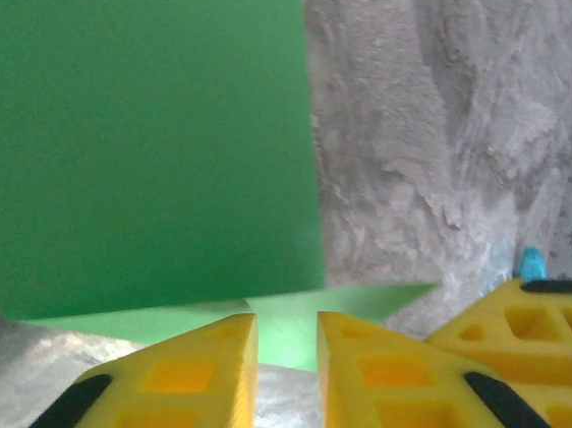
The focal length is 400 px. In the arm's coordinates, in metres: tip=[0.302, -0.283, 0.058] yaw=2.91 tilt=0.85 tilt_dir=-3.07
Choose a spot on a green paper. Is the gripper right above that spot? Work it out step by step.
Green paper: at (130, 142)
Going straight down, the gripper lands at: (201, 288)
Gap right in the image ≈ -0.018 m
Gap up in the image ≈ 0.044 m
Image right, in the arm's axes = (cos(yaw), sin(yaw)) = (cos(2.91), sin(2.91)) = (-0.973, 0.230)
Image up, in the arm's axes = (-sin(yaw), cos(yaw)) = (-0.230, -0.973)
Move = gap right × image right + gap up × image up = -0.018 × (-0.973, 0.230) + 0.044 × (-0.230, -0.973) = (0.007, -0.047) m
Goal = tip + move = (0.302, -0.283) + (0.007, -0.047) = (0.309, -0.330) m
Distance to move = √(0.007² + (-0.047)²) = 0.048 m
Lined up (within 0.02 m)? 0.048 ≥ 0.02, so no
